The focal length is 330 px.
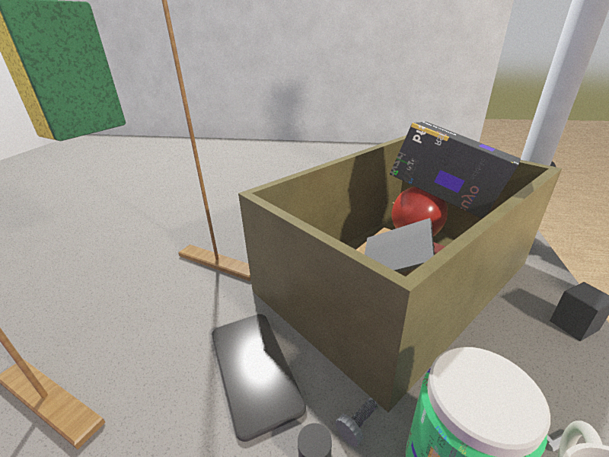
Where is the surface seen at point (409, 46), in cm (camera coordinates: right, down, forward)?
(32.3, -55.9, 100.8)

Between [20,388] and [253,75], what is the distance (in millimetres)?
1063

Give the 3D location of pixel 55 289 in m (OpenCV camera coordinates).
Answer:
(-0.407, 0.099, 0.538)

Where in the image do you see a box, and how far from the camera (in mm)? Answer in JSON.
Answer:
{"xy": [454, 167], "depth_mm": 434}

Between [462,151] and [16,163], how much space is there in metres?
1.35

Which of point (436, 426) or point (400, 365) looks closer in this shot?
point (436, 426)

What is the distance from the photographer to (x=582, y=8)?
42.8cm

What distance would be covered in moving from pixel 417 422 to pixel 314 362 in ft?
0.52

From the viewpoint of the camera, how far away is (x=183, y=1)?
42.29 inches

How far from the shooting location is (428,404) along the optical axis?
9.81 inches

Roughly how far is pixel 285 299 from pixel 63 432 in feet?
0.87

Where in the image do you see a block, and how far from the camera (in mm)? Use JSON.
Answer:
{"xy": [581, 311], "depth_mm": 408}

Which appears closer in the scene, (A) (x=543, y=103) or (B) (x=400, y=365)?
(B) (x=400, y=365)

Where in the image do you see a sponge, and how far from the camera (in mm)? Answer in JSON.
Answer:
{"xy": [59, 67], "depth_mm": 280}

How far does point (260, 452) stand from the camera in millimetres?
319

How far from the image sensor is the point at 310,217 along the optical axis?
1.725 feet

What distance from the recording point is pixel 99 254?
24.49 inches

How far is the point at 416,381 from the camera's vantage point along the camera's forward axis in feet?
1.23

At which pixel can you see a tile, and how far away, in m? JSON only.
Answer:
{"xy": [403, 246], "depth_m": 0.426}

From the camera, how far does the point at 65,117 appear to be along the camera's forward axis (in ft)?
0.96

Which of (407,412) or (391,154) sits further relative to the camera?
(391,154)
